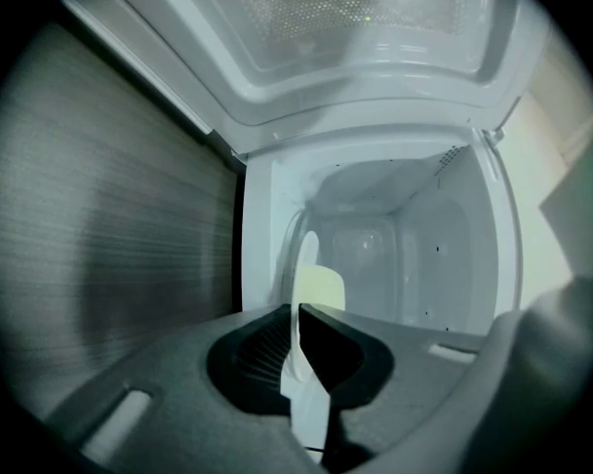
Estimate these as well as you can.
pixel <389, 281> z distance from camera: 0.30 metres.
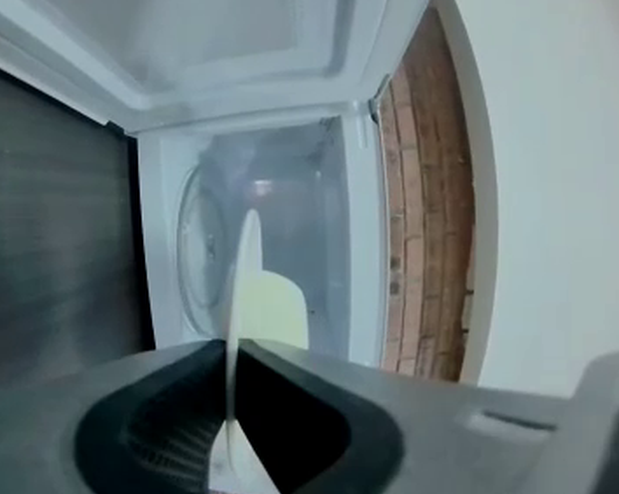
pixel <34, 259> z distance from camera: 0.12 metres.
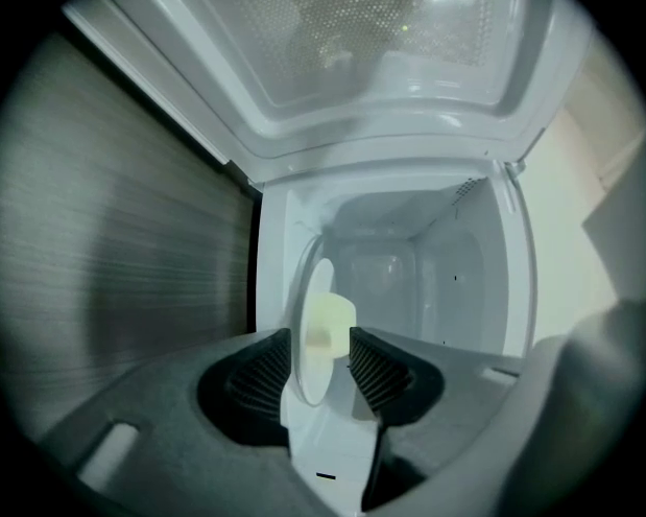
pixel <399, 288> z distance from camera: 0.33 metres.
